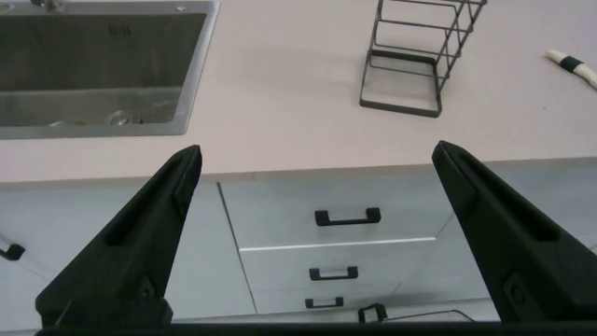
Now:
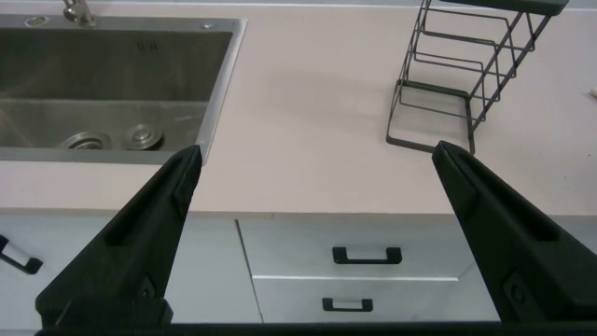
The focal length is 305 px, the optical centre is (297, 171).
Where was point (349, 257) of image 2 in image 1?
[331, 219]
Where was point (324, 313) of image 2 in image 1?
[311, 282]
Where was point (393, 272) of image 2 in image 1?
[373, 234]
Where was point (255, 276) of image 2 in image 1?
[242, 249]
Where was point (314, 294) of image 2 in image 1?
[300, 262]
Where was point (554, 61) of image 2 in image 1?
[513, 29]
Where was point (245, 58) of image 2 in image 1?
[220, 36]
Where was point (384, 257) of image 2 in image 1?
[364, 217]
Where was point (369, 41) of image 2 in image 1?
[340, 17]
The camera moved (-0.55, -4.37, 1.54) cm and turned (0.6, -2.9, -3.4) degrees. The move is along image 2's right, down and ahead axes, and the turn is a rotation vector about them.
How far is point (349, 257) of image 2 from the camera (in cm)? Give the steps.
Same point in image 1: (331, 219)
Lens distortion: small
With the camera's turn undone = (331, 219) rotated by (-0.6, 2.9, 3.4) degrees = (344, 225)
Shift in y = 225 - 257 = -32 px
Pixels from centre = 225 - 171 = 54 px
Depth = (focal length * move down - pixels from centre * move ahead) / shift = (305 * (-4.37) - 54 * 1.54) / (-32) = (-1332.85 - 83.16) / (-32) = -1416.01 / (-32) = 44.3 cm
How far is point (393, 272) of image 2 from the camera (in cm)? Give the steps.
Same point in image 1: (373, 234)
Lens distortion: small
With the camera's turn undone = (373, 234) rotated by (-0.6, 2.9, 3.4) degrees = (386, 243)
Shift in y = 243 - 272 = -29 px
Pixels from centre = 243 - 171 = 72 px
Depth = (focal length * move down - pixels from centre * move ahead) / shift = (305 * (-4.37) - 72 * 1.54) / (-29) = (-1332.85 - 110.88) / (-29) = -1443.73 / (-29) = 49.8 cm
